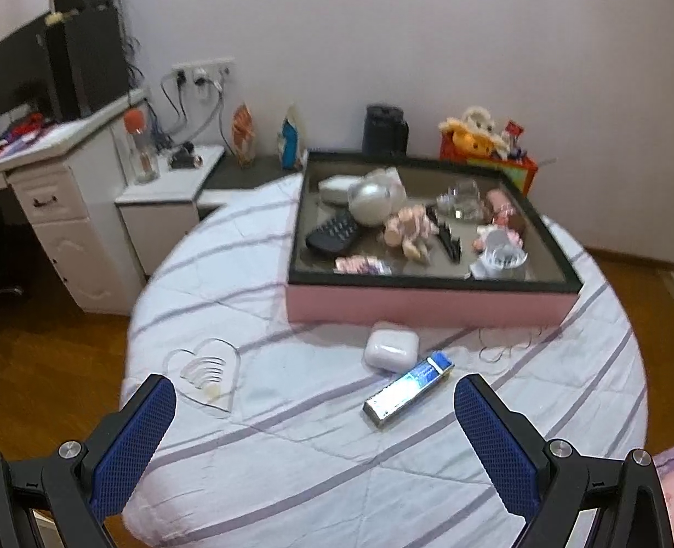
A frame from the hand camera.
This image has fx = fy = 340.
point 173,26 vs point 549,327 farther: Point 173,26.
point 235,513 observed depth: 169 mm.
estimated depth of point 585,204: 1352 mm.
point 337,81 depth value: 1054 mm.
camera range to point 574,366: 261 mm.
